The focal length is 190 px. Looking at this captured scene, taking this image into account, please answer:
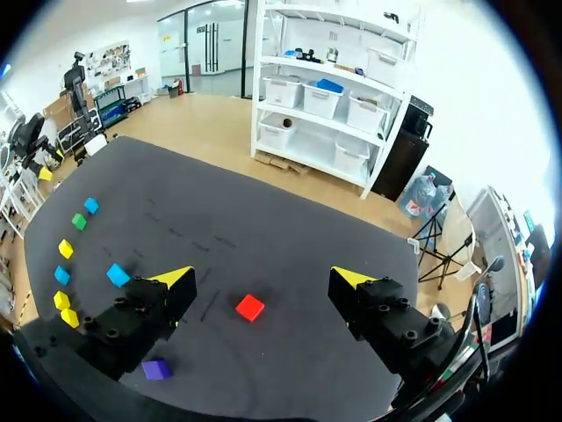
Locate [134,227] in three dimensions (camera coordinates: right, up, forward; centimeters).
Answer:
(-29.5, -4.9, 32.8)

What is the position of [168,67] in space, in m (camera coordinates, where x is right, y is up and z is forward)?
(-2.265, 3.092, 2.841)

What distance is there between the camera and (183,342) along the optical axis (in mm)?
202

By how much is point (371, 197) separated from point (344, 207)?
13.75 inches

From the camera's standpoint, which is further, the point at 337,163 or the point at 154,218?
the point at 337,163

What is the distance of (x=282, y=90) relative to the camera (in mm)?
1207

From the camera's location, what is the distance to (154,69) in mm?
2664

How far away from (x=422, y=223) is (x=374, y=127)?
1054mm

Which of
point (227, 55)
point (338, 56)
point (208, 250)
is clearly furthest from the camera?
point (227, 55)

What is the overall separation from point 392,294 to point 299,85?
4.813 feet

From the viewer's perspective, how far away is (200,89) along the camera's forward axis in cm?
313.0

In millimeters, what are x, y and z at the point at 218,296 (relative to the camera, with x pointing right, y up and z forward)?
(-81, -146, 263)

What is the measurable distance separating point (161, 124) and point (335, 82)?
236.6cm

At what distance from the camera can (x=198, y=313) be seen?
23.9cm

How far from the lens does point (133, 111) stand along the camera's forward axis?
2.758 m

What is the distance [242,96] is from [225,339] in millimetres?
3595

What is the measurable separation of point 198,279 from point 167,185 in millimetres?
267

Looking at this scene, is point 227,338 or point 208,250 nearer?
point 227,338

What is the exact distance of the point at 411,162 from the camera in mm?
1188

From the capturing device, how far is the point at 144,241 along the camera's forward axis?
311mm

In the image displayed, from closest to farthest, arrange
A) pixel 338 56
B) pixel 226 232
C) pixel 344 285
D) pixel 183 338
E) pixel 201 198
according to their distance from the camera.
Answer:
pixel 344 285 → pixel 183 338 → pixel 226 232 → pixel 201 198 → pixel 338 56

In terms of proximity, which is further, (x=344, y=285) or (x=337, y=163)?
(x=337, y=163)

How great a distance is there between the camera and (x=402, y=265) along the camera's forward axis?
1.025ft
